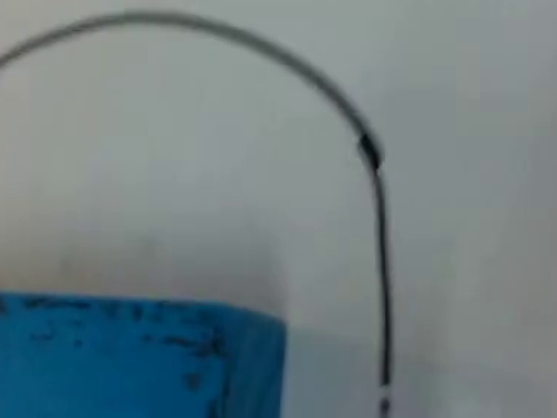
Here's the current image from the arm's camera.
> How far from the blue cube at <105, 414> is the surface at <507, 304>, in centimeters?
9.2 cm
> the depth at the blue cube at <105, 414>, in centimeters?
16.2 cm
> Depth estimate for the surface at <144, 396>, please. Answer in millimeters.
161 mm
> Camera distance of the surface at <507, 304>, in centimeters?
20.1 cm
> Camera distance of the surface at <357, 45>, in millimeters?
219 mm
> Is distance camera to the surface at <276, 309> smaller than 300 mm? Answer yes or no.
Yes
